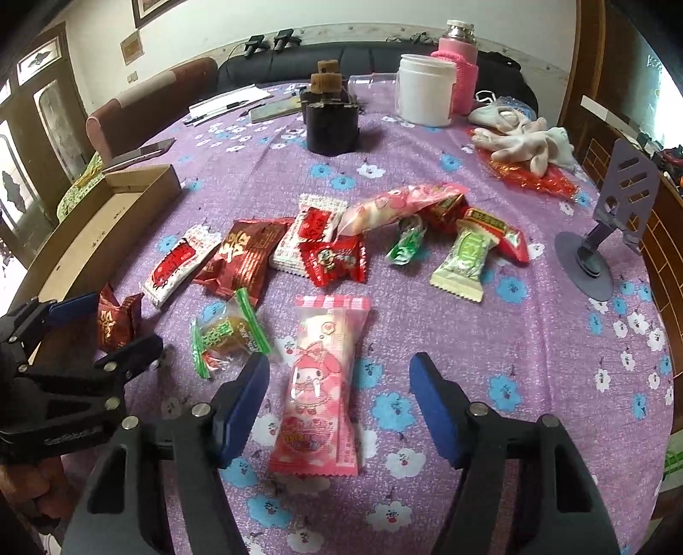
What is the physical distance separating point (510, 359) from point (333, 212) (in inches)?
6.37

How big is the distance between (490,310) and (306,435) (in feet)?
0.43

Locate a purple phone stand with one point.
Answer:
[598, 239]

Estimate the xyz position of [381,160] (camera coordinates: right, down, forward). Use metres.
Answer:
(0.043, -0.132, 0.248)

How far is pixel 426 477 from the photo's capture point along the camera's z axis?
9.7 centimetres

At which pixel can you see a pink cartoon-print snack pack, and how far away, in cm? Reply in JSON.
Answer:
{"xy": [320, 384], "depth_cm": 11.2}

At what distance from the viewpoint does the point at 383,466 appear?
4.06 inches

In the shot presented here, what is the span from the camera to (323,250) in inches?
6.23

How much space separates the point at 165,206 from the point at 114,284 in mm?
105

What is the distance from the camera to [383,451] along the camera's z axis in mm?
108

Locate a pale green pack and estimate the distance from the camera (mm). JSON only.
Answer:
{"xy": [465, 261], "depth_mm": 151}

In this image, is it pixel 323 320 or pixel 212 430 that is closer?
pixel 212 430

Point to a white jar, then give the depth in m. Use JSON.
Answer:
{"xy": [425, 90], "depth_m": 0.268}

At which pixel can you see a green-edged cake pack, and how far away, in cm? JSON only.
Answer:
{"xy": [226, 333], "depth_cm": 12.5}

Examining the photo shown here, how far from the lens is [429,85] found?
26.0 centimetres

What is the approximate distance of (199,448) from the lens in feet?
0.17

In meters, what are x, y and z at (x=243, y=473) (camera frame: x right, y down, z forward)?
(-0.048, 0.094, 0.102)

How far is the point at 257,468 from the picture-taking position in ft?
0.34

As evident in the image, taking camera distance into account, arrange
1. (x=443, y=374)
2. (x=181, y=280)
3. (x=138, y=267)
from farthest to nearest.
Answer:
(x=138, y=267) → (x=181, y=280) → (x=443, y=374)

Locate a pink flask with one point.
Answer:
(459,64)

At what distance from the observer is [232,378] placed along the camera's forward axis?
0.13 meters

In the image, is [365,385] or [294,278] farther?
[294,278]

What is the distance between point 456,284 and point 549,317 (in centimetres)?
7.2
